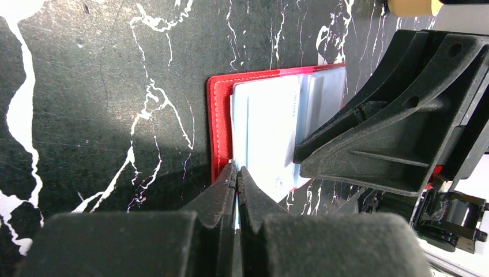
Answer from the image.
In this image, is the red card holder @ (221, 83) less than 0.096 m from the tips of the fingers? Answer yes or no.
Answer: yes
